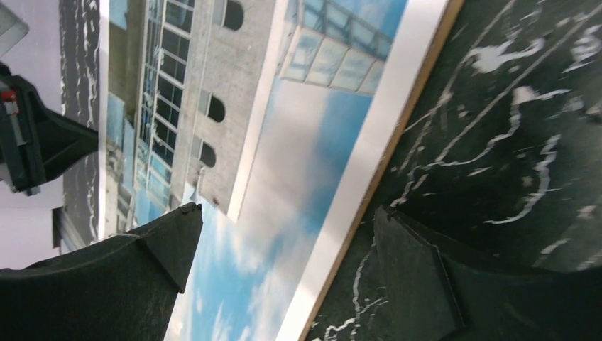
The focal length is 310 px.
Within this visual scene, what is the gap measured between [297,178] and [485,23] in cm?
11.2

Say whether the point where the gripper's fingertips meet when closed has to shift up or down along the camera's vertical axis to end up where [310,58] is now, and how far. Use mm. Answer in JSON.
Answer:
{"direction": "up", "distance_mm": 77}

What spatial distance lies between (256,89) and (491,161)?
0.13m

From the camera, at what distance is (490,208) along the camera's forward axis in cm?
12.3

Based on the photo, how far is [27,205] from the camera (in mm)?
474

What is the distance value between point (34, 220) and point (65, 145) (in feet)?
0.97

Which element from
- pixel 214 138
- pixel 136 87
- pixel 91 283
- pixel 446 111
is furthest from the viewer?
pixel 136 87

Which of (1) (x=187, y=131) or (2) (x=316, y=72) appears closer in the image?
(2) (x=316, y=72)

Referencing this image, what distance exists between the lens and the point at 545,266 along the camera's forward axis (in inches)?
4.53

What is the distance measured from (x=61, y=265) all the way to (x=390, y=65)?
13.6 cm

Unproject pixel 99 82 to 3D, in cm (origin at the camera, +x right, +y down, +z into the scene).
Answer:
(-22.0, -10.0, 33.1)

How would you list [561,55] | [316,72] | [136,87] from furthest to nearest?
[136,87] → [316,72] → [561,55]

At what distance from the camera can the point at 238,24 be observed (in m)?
0.19

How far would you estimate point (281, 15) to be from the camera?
166 millimetres

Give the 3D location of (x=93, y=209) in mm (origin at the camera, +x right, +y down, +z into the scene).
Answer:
(-281, 48, 411)

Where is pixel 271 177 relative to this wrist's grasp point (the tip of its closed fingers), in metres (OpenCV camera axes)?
(-0.011, -0.015, 0.040)

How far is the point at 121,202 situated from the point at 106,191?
0.04m

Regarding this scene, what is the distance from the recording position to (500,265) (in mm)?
74

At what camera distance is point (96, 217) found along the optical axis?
0.41 m

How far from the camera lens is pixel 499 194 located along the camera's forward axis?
0.396 feet

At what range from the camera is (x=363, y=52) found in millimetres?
143

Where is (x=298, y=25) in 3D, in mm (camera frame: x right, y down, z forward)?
(-2, -78, 161)

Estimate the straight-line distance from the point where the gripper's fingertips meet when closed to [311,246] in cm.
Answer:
4.2

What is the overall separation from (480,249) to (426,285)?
0.06 m

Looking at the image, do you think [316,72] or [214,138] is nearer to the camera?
[316,72]

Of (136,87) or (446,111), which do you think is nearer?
(446,111)

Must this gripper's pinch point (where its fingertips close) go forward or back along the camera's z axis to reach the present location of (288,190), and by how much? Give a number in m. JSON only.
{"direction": "forward", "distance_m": 0.033}
